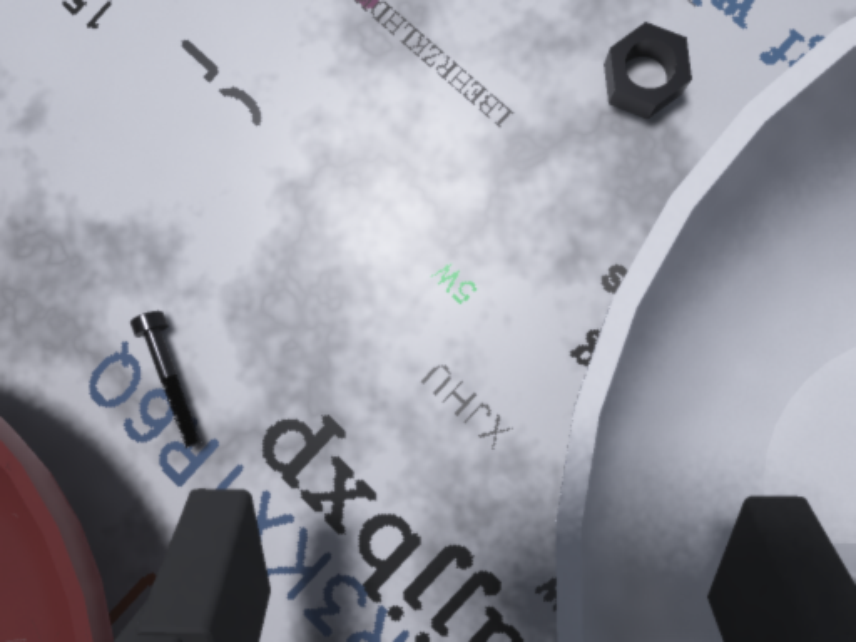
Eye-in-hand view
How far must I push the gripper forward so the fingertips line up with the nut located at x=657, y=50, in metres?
0.085 m.
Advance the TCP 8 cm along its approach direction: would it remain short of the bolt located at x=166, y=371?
No.
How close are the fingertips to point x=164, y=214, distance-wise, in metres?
0.108 m.
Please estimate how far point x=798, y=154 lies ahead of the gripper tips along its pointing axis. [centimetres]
3.4 cm.
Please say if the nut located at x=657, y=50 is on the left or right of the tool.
Right.
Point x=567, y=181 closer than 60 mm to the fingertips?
No.
